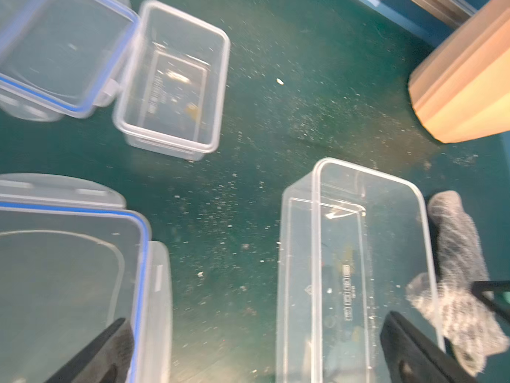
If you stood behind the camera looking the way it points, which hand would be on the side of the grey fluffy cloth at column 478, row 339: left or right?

right

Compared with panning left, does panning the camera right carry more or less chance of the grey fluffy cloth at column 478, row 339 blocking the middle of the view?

more

